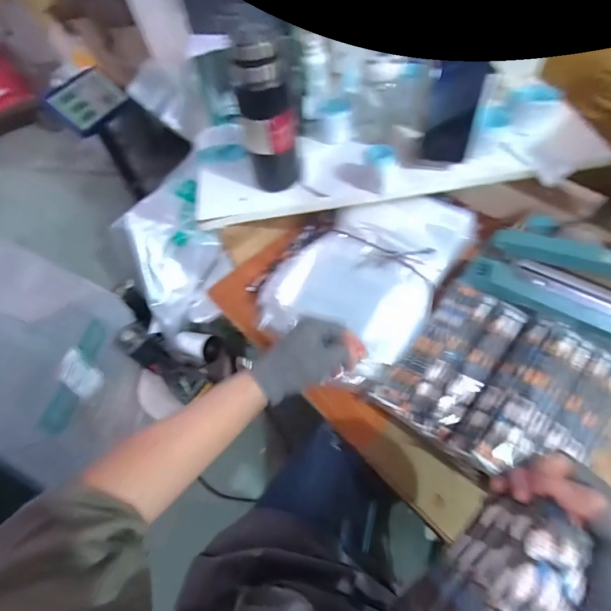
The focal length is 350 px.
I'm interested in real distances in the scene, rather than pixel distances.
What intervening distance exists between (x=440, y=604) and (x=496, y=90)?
2.294ft

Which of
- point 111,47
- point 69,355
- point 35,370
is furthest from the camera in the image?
point 111,47

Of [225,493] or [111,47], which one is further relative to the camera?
[111,47]

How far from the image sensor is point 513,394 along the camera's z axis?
1.437 feet

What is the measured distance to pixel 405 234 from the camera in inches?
25.27

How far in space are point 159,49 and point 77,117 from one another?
337mm

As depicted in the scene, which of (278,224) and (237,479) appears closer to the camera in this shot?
(278,224)

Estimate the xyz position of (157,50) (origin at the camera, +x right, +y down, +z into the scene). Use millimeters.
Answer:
(-455, -782, 1066)

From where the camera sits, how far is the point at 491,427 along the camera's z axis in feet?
1.368

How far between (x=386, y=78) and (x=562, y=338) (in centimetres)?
46.1

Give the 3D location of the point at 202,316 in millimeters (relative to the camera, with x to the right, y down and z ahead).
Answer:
(-264, 28, 886)

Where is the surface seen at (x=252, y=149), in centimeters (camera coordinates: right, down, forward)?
(-7.9, -23.4, 52.1)

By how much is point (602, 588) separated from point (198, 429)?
334 mm

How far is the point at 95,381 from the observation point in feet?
2.574

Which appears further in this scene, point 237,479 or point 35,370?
point 237,479

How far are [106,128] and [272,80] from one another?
1.091m

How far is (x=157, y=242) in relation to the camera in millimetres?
975

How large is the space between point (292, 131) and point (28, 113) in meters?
2.105

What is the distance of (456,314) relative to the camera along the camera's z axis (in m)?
0.528

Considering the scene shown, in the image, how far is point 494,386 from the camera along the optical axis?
17.76 inches

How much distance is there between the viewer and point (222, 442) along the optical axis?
352 mm

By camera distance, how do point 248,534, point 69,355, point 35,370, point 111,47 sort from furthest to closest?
point 111,47 → point 69,355 → point 35,370 → point 248,534

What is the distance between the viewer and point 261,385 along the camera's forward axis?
352 mm
